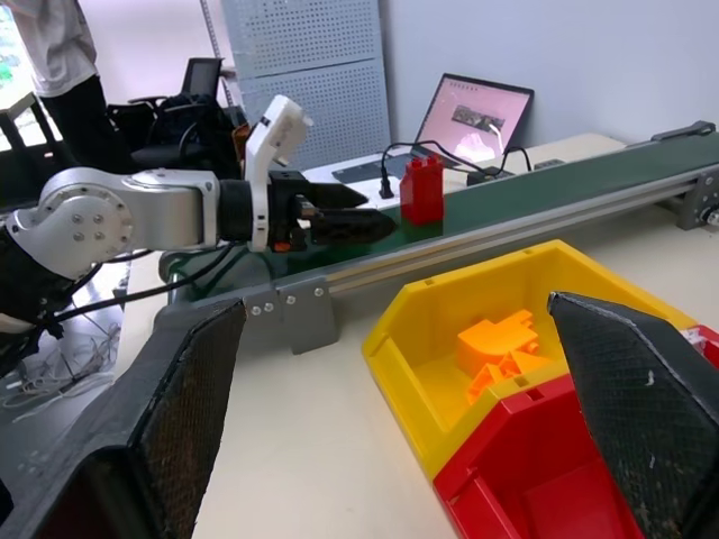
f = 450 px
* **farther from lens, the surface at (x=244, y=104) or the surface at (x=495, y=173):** surface at (x=244, y=104)
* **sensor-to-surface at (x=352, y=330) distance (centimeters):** 40.3
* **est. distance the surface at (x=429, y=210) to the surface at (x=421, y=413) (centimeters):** 19.9
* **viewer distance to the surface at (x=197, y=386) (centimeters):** 7.5
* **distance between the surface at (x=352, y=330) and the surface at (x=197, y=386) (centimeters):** 33.1
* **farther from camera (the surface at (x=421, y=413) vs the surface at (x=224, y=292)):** surface at (x=224, y=292)
